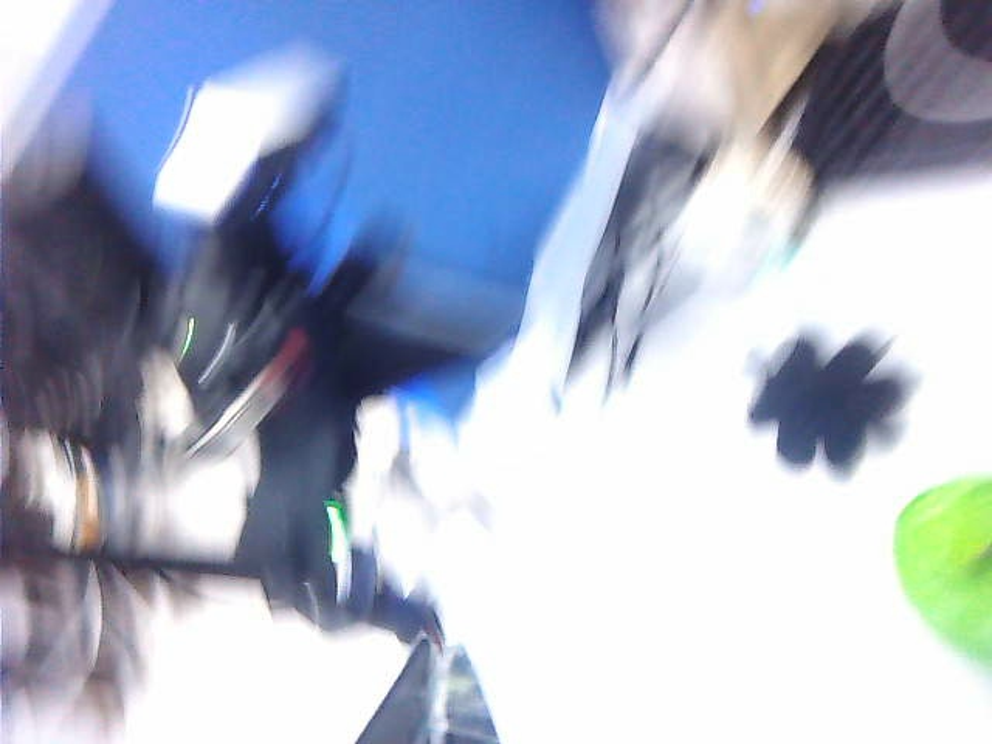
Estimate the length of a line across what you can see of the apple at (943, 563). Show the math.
True size ~ 5.5 cm
Opposite edges: (943, 485), (943, 636)
Size in the image = 636 - 485 = 151 px
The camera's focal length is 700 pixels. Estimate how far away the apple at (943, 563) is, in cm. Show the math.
Depth = focal length * true size / size in the image = 700 * 5.5 / 151 = 25.5 cm
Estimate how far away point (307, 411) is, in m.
0.288
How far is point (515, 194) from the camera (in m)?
0.660
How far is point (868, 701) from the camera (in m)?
0.315
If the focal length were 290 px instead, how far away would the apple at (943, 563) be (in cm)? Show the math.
Depth = focal length * true size / size in the image = 290 * 5.5 / 151 = 10.6 cm
